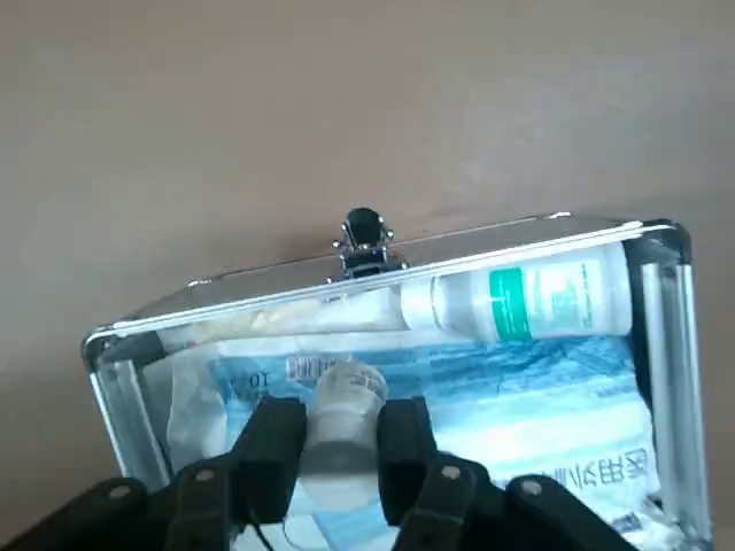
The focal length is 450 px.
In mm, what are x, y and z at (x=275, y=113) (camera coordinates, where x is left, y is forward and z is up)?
(61, 281, 106)

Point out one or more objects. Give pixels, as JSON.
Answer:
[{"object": "medicine bottle", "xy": [348, 395]}]

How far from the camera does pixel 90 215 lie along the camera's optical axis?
0.972ft

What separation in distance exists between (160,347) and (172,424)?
0.038m

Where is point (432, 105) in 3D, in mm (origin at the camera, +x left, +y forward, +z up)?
(-38, 277, 110)

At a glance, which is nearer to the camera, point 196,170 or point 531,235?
point 531,235

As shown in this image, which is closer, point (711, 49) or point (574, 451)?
point (574, 451)

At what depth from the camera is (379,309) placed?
216 mm

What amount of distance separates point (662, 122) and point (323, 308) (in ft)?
0.787

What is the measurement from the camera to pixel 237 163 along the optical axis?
0.942ft

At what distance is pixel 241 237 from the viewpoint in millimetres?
296

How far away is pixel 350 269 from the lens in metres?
0.190

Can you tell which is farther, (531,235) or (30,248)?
(30,248)

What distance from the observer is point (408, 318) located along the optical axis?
20.8 centimetres

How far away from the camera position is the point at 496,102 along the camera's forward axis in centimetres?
27.5

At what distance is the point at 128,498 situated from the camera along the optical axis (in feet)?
0.292

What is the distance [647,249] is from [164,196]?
10.89 inches
